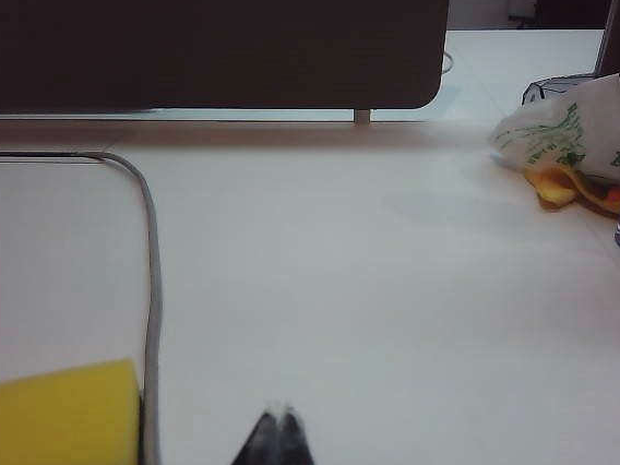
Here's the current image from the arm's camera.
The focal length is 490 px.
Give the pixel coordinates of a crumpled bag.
column 567, row 133
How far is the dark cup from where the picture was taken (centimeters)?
Not in the image.
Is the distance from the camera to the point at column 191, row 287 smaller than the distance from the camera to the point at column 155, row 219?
Yep.
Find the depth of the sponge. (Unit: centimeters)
23.8
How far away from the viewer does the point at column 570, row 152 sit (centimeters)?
45.6
